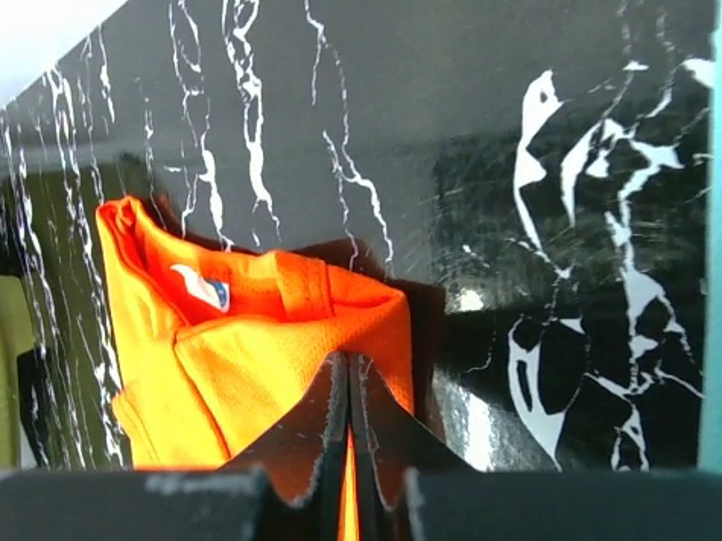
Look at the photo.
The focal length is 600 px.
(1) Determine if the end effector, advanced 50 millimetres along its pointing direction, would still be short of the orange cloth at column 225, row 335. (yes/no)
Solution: no
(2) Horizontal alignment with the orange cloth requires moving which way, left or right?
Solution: left
